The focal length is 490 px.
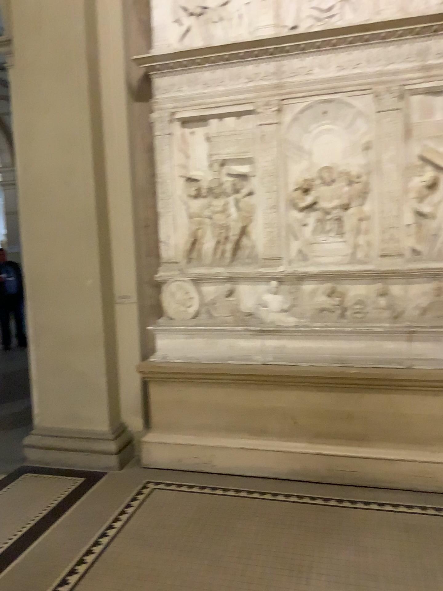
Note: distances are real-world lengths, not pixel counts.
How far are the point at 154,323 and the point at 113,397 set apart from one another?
25.0 inches

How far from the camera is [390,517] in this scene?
281 cm

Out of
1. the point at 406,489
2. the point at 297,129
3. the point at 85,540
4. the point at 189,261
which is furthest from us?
the point at 189,261

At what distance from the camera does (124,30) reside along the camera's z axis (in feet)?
11.9

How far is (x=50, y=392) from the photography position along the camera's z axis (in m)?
3.74

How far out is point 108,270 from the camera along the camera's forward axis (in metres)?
3.63

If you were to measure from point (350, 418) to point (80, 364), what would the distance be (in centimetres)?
196

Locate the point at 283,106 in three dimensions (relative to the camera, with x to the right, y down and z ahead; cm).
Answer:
(41, -125, 329)

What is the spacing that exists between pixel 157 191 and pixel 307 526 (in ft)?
7.92

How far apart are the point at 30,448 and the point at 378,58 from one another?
12.0 feet

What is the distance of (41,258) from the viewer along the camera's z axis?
3664 millimetres

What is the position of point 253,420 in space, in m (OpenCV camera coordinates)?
(0.22, 0.87, 3.41)

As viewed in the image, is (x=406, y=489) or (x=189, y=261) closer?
(x=406, y=489)

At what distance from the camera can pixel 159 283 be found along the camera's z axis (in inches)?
145

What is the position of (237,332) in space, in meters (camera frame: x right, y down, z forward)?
(0.11, 0.27, 3.42)

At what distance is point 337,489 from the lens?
10.2ft

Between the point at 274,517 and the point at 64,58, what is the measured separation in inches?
131

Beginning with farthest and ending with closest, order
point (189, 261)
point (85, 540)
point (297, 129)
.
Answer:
point (189, 261)
point (297, 129)
point (85, 540)

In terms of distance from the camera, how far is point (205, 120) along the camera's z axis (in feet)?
11.3

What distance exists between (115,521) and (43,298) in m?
1.69

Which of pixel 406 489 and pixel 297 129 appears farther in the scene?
pixel 297 129

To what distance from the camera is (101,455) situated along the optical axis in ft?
11.8

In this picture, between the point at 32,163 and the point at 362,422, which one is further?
the point at 32,163
